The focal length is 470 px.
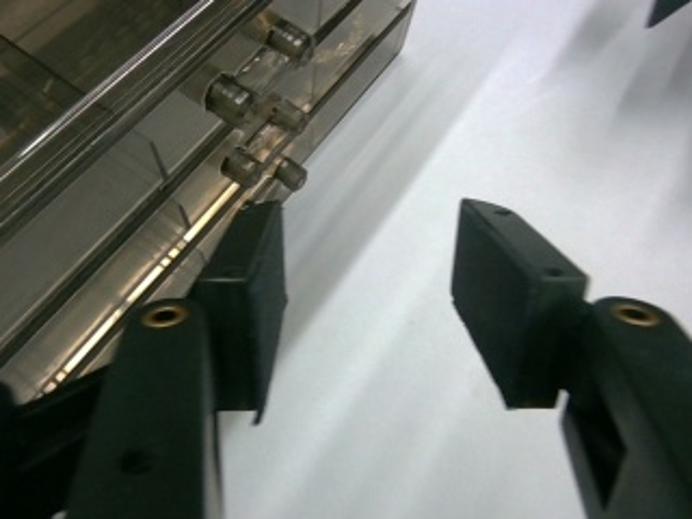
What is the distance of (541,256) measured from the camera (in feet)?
0.272

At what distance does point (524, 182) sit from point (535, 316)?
0.559ft

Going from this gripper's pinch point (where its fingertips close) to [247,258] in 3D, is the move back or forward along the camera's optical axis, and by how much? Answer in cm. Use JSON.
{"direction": "back", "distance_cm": 2.7}

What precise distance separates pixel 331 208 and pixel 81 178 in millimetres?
123

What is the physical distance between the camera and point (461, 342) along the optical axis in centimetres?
19.9

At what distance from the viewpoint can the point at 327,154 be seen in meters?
0.223

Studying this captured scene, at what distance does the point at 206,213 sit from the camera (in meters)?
0.163

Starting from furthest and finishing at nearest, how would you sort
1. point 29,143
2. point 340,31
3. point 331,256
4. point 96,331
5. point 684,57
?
point 684,57, point 331,256, point 340,31, point 96,331, point 29,143

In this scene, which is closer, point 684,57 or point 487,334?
point 487,334

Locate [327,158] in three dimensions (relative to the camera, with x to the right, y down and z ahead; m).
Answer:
(-0.009, -0.048, 0.223)

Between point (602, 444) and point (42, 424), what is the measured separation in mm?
82

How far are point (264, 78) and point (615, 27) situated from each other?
251mm

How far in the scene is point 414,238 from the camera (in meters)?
0.213

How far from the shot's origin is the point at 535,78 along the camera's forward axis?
10.12 inches

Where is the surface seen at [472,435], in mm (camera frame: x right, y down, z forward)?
(50, 70, 186)

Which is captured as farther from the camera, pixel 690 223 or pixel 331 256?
pixel 690 223

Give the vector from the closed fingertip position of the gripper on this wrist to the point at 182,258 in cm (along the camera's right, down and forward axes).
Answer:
(-6.7, -0.2, 5.6)

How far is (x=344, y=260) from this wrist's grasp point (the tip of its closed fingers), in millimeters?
94

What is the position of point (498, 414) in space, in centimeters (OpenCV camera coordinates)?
(6.2, 6.2, 19.0)

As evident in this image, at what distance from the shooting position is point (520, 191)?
0.754 feet

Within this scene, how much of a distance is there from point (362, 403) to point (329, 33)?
13.8 centimetres

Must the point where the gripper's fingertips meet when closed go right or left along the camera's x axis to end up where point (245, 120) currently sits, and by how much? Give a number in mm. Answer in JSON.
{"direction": "left", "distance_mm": 34}

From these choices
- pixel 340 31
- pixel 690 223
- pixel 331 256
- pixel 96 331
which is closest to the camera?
pixel 96 331

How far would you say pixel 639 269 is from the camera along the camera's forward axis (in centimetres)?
22.3

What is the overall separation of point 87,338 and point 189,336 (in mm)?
92

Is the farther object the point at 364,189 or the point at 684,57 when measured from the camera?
the point at 684,57

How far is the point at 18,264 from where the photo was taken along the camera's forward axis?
0.101 metres
